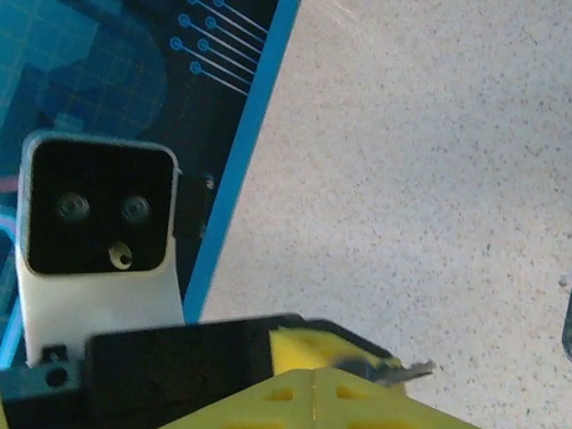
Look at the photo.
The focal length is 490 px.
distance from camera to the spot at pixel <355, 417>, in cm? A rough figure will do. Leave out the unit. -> 7
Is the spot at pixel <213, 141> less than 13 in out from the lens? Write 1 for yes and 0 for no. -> 0
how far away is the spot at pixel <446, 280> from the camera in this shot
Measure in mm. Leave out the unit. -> 406
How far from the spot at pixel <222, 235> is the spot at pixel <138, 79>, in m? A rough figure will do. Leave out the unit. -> 0.25
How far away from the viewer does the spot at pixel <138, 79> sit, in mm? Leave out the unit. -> 684
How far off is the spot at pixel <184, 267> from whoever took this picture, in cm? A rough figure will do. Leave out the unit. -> 75
